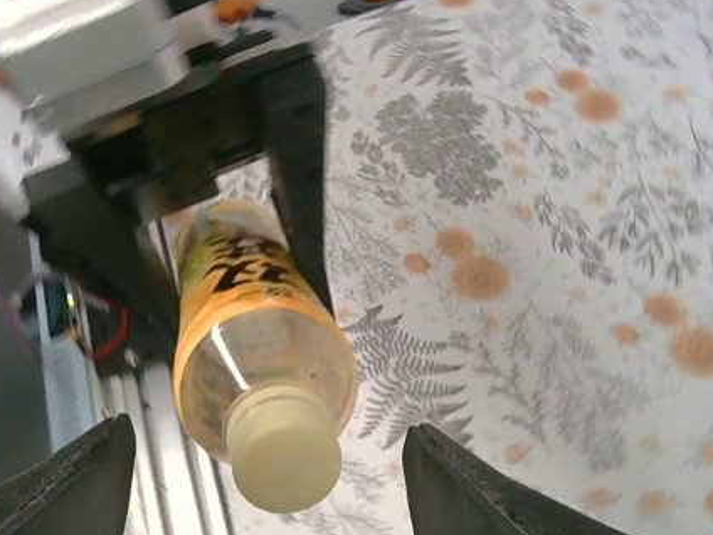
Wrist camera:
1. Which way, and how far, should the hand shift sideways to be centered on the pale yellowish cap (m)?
0.004 metres right
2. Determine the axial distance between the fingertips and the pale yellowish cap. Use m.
0.010 metres
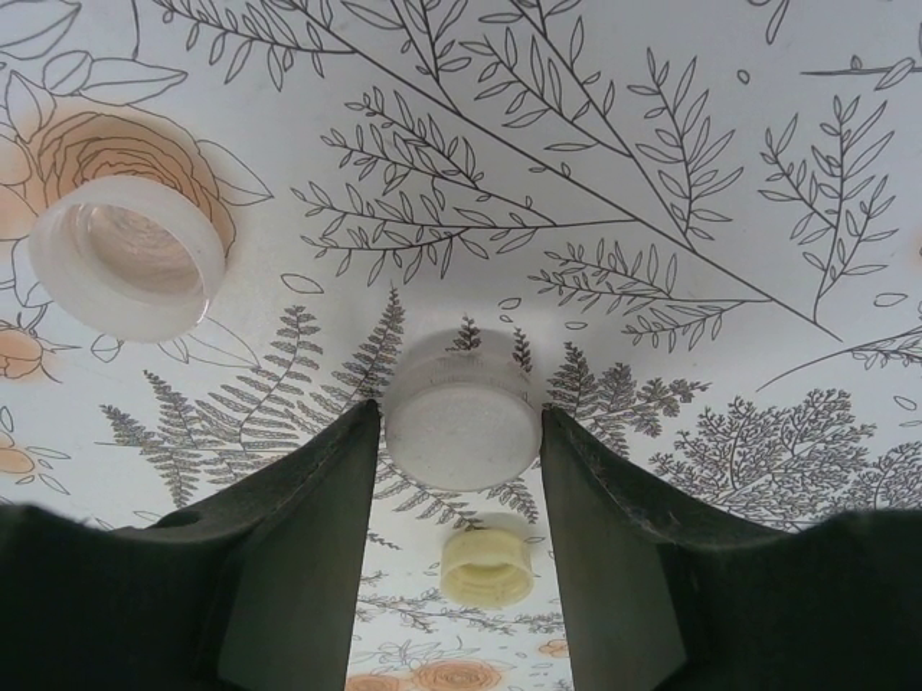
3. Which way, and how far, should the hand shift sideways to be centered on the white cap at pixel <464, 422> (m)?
0.002 metres right
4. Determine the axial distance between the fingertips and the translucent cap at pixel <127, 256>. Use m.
0.009 metres
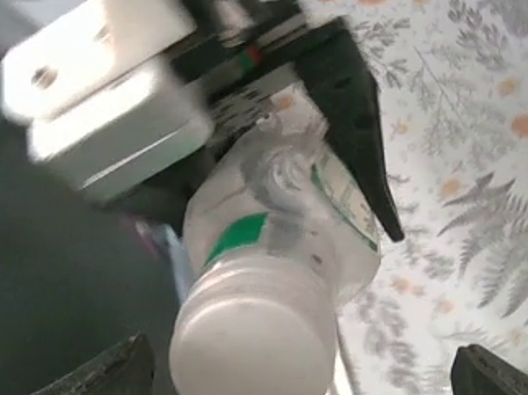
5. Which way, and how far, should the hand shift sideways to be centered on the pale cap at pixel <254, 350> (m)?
0.011 metres left
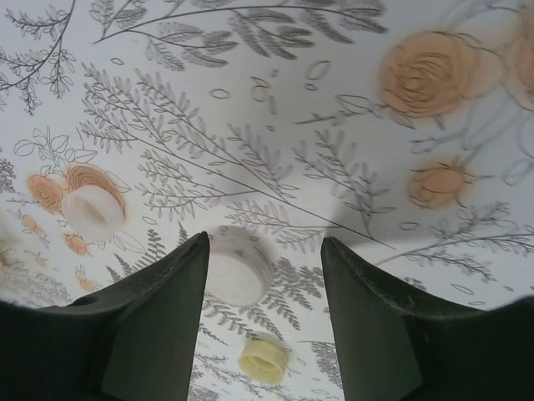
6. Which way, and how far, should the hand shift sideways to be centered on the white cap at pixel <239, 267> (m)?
0.014 metres left
